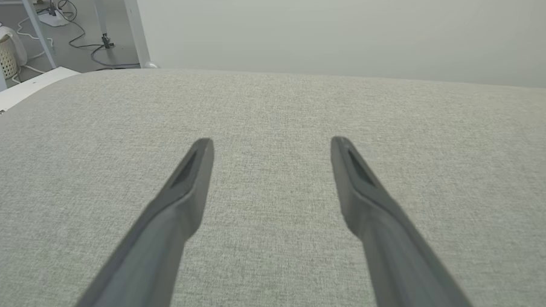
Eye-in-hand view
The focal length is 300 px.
Measure the spot at (186, 87) to the spot at (138, 98), straight line. Report lengths in mm.
Answer: around 54 mm
Depth check: is the spot at (228, 80) in front of the spot at (351, 33) from the camera's point of view?
Answer: yes
distance camera the spot at (522, 167)
Report lengths in mm.
Answer: around 238 mm
Estimate the camera's range to the spot at (186, 87). Report lengths in mm.
Answer: around 327 mm
From the camera's point of view, which is nearer: the spot at (138, 98) or the spot at (336, 280)?
Answer: the spot at (336, 280)
